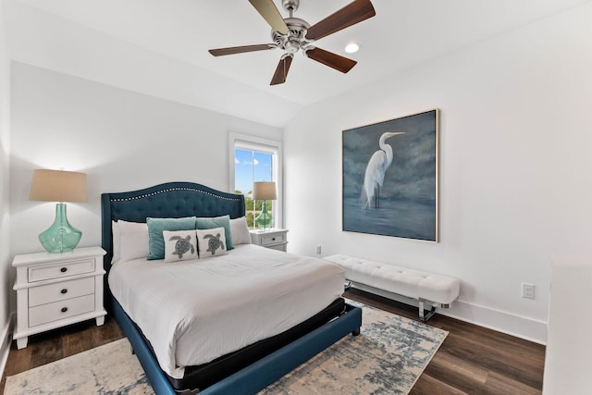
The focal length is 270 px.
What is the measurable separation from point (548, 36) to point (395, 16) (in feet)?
4.28

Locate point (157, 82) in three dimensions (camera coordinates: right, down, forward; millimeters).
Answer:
(-1653, -1371, 3201)

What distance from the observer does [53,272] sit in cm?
233

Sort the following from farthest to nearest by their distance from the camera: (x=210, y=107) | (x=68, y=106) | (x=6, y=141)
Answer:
(x=210, y=107) → (x=68, y=106) → (x=6, y=141)

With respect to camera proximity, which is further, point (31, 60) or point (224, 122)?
point (224, 122)

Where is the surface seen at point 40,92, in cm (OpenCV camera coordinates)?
(-252, -104, 264)

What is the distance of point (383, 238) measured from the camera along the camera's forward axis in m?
3.40

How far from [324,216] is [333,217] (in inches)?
7.2

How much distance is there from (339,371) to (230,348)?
2.81 ft

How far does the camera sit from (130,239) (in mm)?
2766

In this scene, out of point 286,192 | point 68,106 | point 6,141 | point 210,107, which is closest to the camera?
point 6,141

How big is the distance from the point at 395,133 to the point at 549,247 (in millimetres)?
1796

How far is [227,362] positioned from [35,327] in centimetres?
190

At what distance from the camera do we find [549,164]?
226cm

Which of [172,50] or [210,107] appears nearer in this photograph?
[172,50]

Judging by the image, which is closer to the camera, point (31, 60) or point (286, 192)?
point (31, 60)

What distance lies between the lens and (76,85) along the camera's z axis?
282cm

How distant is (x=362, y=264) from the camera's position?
3242mm

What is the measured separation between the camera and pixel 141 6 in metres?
2.13

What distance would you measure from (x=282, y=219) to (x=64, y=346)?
3.17 m

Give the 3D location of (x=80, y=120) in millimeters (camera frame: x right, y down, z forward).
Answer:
(-2288, -813, 2838)

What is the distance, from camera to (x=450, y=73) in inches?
110

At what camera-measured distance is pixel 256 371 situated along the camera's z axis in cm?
160
